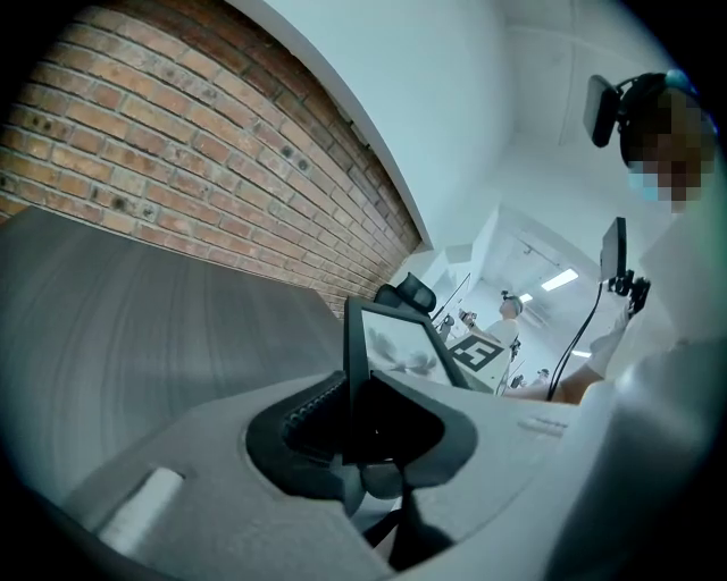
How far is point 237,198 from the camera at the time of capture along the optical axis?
437mm

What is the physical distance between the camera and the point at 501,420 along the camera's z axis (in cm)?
4.3

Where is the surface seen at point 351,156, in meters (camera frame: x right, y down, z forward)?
(-0.041, -0.532, 0.590)

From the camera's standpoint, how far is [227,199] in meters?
0.42

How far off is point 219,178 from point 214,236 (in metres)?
0.19

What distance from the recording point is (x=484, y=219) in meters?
1.15

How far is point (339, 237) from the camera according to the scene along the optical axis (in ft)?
2.68

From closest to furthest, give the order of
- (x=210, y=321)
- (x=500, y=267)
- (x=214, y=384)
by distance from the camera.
(x=214, y=384), (x=210, y=321), (x=500, y=267)

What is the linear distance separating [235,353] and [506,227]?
4.17 meters

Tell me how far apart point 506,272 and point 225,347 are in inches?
227.95

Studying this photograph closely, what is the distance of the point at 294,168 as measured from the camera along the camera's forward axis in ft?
1.63

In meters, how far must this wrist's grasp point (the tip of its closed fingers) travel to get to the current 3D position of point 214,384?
0.32

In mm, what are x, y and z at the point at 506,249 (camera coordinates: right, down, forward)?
(3335, -906, 3242)

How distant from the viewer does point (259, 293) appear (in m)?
0.56

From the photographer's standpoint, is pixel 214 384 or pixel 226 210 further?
pixel 226 210

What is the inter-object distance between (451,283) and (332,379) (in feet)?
8.03

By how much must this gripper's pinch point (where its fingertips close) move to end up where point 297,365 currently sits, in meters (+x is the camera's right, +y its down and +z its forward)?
(-0.177, 0.150, 0.300)

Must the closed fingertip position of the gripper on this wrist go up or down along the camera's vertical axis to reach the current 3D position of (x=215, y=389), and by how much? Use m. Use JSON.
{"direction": "down", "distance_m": 0.127}

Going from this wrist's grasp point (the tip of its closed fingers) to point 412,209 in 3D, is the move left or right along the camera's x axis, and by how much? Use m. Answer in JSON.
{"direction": "right", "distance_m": 0.281}

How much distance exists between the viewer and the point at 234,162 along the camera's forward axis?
36.8 centimetres

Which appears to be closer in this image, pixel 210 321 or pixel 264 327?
pixel 210 321

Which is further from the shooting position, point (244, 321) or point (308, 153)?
point (308, 153)

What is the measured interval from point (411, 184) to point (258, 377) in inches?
35.57

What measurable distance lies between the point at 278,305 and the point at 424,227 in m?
0.96

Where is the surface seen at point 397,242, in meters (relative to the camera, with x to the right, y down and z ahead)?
(0.249, -0.326, 1.180)

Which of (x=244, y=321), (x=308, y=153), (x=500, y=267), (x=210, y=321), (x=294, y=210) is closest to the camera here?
(x=210, y=321)

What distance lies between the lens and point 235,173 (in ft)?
1.27
